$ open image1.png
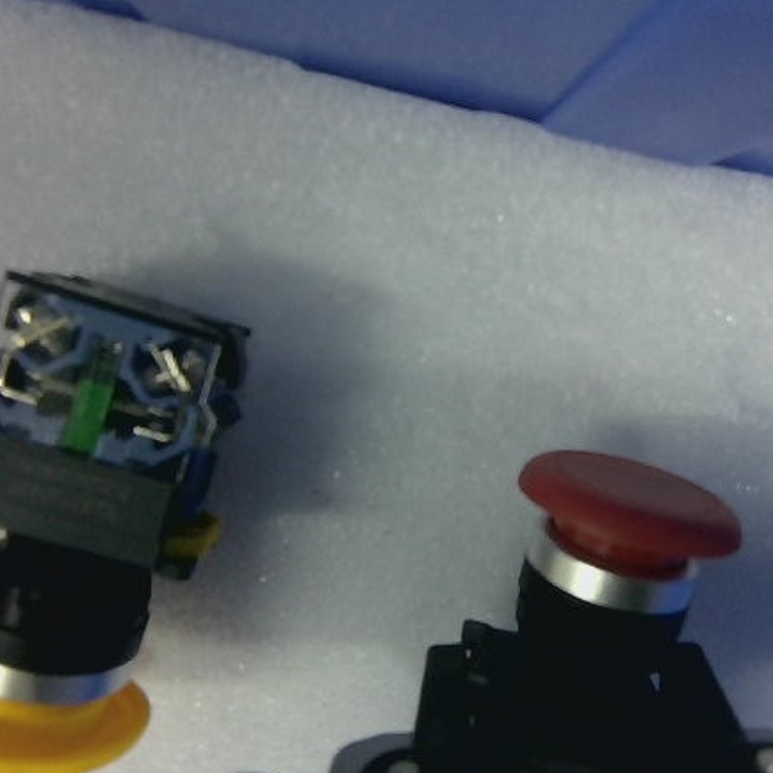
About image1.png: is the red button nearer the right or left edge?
right

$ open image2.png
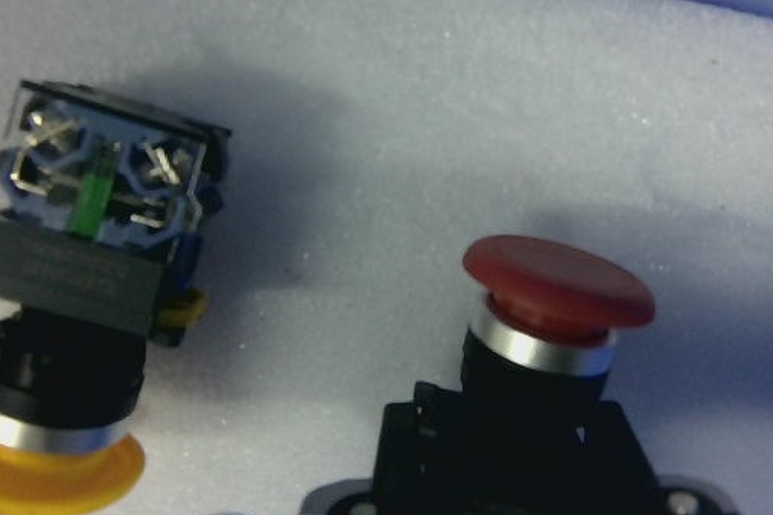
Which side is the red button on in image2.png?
right

